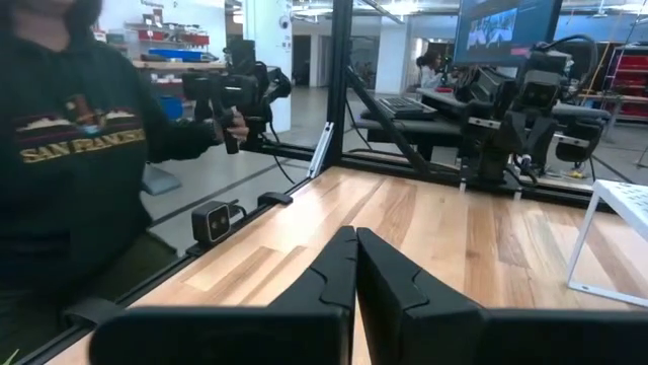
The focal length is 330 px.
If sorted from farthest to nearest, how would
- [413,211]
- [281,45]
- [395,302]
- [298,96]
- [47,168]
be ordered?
[298,96] > [281,45] > [413,211] > [47,168] > [395,302]

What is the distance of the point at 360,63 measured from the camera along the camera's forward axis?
4448 mm

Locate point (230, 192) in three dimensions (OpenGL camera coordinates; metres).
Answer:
(-0.730, -0.054, -2.566)

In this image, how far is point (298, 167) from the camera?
33.25 inches

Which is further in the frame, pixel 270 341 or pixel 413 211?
pixel 413 211

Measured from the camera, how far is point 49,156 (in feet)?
1.374

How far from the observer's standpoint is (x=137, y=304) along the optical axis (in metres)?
0.335

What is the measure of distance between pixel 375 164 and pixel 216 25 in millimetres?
3531

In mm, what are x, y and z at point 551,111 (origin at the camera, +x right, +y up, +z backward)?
(331, 108, -481)

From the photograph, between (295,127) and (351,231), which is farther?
(295,127)

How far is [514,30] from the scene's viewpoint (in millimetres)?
1031

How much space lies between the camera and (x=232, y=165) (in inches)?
124.25

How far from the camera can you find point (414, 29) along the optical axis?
4196mm

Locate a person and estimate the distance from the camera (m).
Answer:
[70,152], 0.438 m

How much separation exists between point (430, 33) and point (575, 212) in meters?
4.102

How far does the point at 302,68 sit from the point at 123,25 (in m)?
2.063

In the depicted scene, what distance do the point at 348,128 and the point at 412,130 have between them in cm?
31.3

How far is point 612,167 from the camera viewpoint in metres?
3.226
